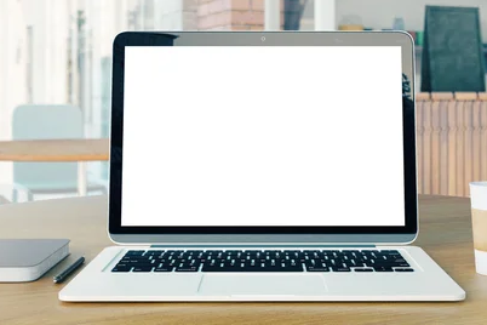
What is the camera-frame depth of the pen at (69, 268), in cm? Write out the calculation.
Edges: (53, 283), (85, 258)
Actual size parallel to the image plane ~ 4.6 cm
Size in the image = sqrt((85 - 53)**2 + (283 - 258)**2) = 41 px
Focal length ~ 760 px
Distance = focal length * actual size / size in the image = 760 * 4.6 / 41 = 85.3 cm
